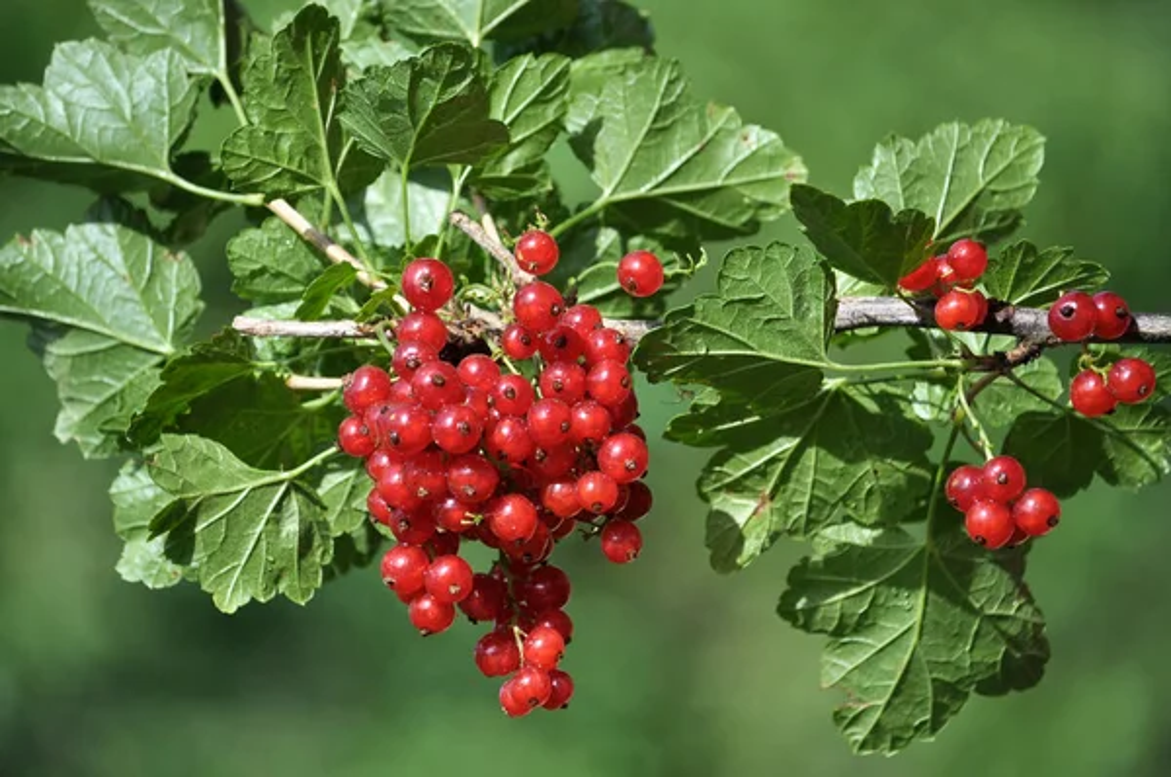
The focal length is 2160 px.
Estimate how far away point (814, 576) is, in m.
0.44
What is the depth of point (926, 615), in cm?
43.8
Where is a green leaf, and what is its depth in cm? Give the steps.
Location: (914, 629)
Opposite edges: (781, 615), (1043, 629)
Size in pixels = sqrt((1043 - 781)^2 + (629 - 615)^2) = 262 px
Actual size ≈ 5.3 cm
Depth = focal length * actual size / size in pixels = 2160 * 5.3 / 262 = 43.7 cm
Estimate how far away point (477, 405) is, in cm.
37.2
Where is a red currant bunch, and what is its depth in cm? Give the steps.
Location: (502, 469)
Opposite edges: (510, 715), (518, 243)
Size in pixels = sqrt((518 - 510)^2 + (715 - 243)^2) = 472 px
Actual size ≈ 8.3 cm
Depth = focal length * actual size / size in pixels = 2160 * 8.3 / 472 = 38.0 cm
